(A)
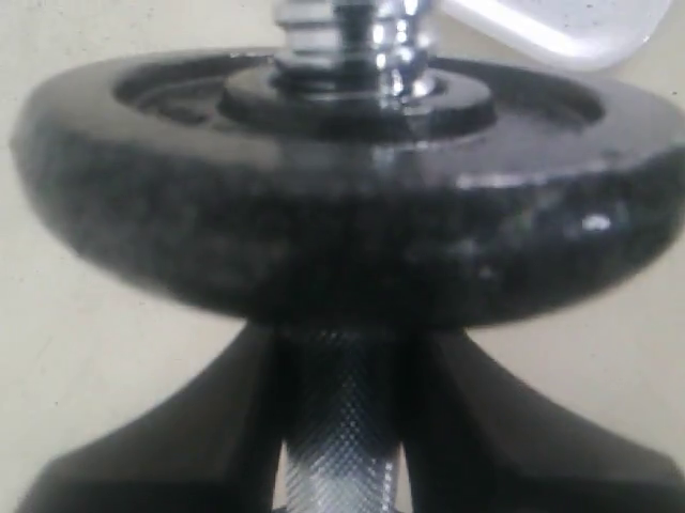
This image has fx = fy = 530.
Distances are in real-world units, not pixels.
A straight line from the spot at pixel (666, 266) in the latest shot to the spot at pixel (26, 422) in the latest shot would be 31.7 cm long.
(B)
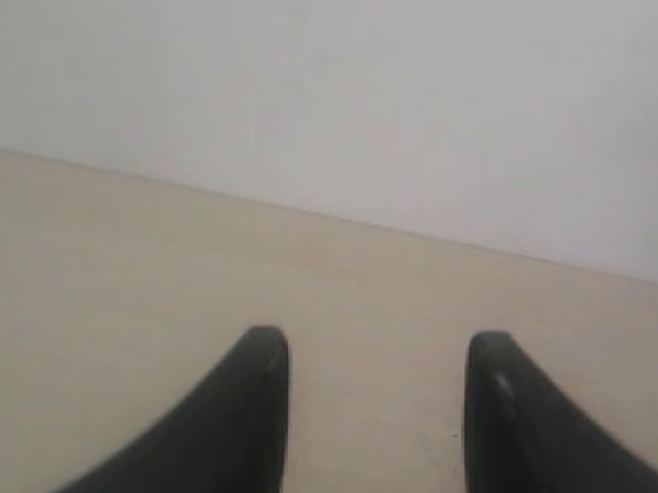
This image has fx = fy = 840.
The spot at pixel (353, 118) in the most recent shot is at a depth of 69.4 cm.
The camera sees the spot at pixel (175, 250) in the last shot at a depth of 63.9 cm.
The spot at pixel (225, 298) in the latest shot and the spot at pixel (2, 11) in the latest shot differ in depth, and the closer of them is the spot at pixel (225, 298) in the latest shot.
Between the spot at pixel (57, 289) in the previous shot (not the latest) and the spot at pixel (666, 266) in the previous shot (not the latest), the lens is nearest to the spot at pixel (666, 266) in the previous shot (not the latest).
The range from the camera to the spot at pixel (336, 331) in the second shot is 56.7 cm.
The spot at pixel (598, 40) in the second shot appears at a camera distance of 63.4 cm.
